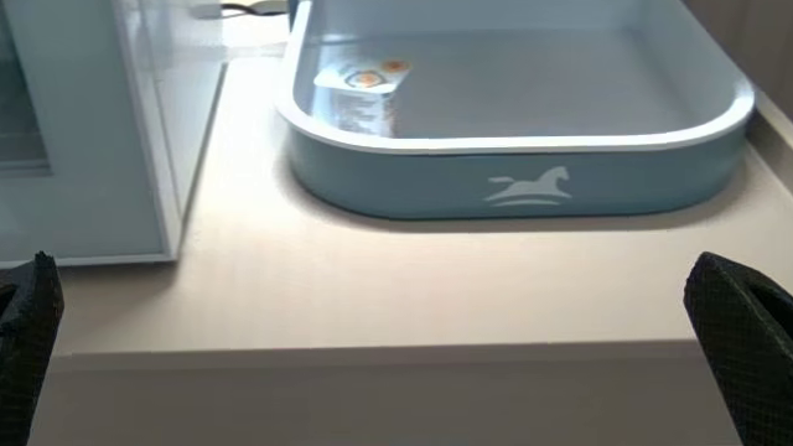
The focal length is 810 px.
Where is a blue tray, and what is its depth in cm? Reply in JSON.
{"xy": [522, 170], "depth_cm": 53.5}
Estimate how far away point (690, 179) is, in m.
0.544
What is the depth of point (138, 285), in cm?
52.3
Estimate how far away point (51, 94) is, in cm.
45.2
